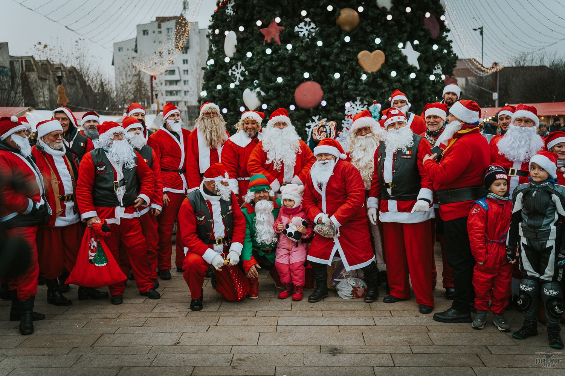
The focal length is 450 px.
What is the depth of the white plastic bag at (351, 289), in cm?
534.4
